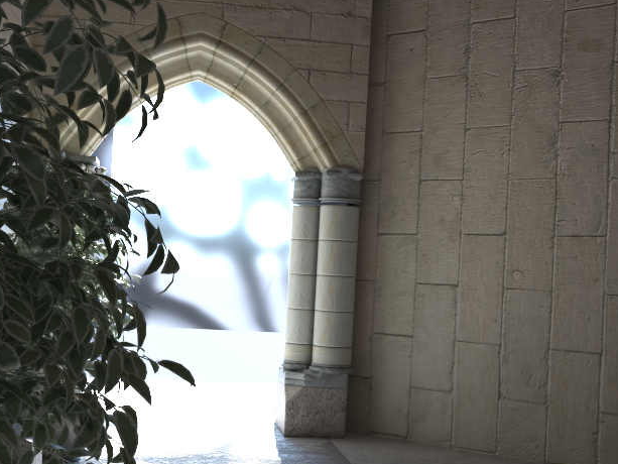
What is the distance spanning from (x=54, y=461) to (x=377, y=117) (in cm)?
493

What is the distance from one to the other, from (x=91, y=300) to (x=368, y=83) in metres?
4.91

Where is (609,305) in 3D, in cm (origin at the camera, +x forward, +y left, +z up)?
(508, -172, -42)

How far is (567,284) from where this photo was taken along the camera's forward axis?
5239mm

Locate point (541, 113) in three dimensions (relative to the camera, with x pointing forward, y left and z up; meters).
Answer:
(5.42, -1.41, 0.71)

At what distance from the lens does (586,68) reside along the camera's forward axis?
5284 millimetres

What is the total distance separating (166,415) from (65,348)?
17.1 feet

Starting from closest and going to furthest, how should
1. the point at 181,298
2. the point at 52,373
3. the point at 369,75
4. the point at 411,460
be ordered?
1. the point at 52,373
2. the point at 411,460
3. the point at 369,75
4. the point at 181,298

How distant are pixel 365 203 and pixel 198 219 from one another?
1.97 m

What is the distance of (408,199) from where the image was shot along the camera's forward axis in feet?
19.4

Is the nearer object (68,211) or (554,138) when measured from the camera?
(68,211)

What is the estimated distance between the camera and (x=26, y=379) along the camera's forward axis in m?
1.40

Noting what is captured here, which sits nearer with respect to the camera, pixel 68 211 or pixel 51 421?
pixel 68 211

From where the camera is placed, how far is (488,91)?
5645mm

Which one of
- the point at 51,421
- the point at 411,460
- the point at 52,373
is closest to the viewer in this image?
the point at 52,373

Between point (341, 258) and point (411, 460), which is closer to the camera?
point (411, 460)

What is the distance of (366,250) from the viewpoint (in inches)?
240

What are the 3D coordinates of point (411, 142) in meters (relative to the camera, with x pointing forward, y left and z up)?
(5.94, -0.68, 0.59)

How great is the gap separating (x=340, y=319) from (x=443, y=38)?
76.5 inches

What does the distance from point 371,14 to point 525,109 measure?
1235 millimetres

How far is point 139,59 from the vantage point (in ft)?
4.33

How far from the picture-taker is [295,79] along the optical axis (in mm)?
5866

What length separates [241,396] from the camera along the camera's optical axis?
7.59 metres
